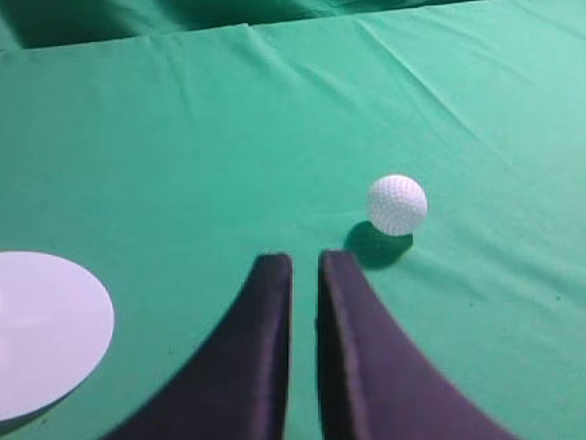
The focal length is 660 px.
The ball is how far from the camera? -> That's 423 millimetres.
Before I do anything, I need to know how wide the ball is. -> About 37 millimetres.
